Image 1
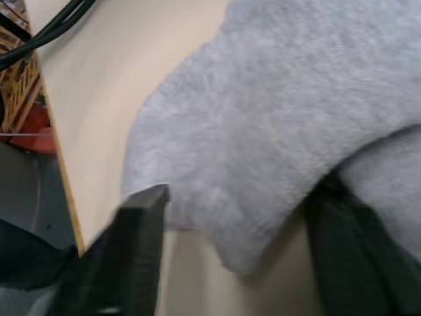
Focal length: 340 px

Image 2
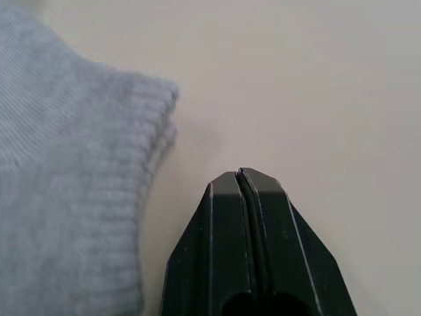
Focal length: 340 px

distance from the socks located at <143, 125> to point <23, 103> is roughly 4.3 cm
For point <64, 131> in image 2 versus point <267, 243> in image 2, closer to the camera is point <267, 243> in image 2.
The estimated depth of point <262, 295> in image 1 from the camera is 9.3 cm.
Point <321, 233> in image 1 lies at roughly 7.5 cm from the camera.
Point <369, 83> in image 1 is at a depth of 7.1 cm.
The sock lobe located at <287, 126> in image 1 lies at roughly 7.7 cm from the camera.
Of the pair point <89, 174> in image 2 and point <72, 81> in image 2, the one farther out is point <72, 81> in image 2.
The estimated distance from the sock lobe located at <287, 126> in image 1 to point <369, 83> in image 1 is 1.9 cm.
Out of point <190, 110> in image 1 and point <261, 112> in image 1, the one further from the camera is point <190, 110> in image 1.
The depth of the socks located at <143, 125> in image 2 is 9.6 cm.
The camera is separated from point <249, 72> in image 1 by 9.3 cm.
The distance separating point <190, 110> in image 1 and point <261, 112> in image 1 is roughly 3.2 cm.
